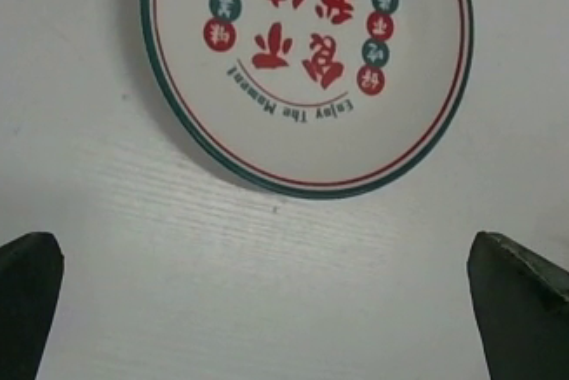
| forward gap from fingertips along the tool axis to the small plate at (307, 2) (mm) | 226 |
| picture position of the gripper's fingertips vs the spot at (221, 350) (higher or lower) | higher |
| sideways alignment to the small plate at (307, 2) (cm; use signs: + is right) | +1.7 |
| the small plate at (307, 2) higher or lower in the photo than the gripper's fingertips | higher |
